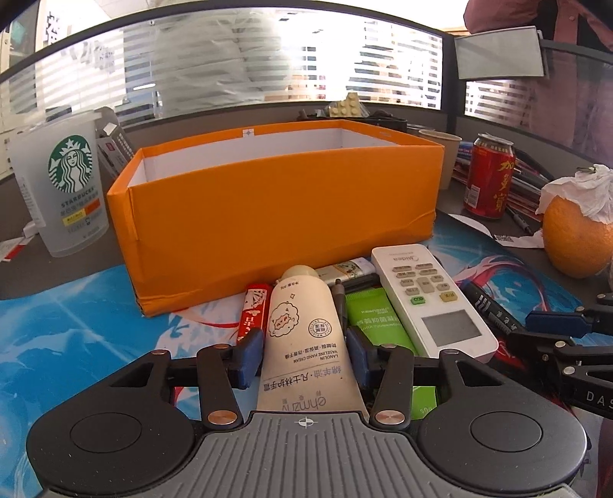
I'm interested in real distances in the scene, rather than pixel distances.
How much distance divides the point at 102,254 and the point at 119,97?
0.981 ft

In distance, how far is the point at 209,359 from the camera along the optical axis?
0.291ft

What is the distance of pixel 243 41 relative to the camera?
1.268ft

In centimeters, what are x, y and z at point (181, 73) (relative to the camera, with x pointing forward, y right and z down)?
(38.2, -22.0, -33.3)

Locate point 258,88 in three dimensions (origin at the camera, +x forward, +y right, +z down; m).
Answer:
(0.448, -0.091, -0.323)

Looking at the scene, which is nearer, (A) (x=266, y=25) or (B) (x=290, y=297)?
(B) (x=290, y=297)

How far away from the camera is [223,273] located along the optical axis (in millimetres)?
206

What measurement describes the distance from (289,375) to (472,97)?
744mm

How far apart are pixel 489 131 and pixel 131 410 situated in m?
0.742

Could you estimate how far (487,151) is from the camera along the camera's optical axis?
300 mm

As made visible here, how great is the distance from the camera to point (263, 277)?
0.224 m

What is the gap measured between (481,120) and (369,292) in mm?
602

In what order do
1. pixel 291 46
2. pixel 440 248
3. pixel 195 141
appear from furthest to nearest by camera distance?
pixel 291 46 > pixel 195 141 > pixel 440 248

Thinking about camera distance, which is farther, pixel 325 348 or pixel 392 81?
pixel 392 81

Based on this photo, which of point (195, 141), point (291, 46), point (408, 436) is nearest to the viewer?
point (408, 436)

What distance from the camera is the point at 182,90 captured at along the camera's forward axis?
1.314ft

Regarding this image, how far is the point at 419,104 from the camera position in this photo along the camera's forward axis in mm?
574

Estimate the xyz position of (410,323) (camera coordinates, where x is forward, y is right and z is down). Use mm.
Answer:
(176, 67, 39)

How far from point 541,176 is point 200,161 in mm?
568

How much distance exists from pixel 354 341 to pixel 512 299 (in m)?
0.187

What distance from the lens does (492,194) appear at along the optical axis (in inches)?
12.64

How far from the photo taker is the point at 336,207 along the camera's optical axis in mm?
218

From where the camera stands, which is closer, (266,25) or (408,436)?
(408,436)
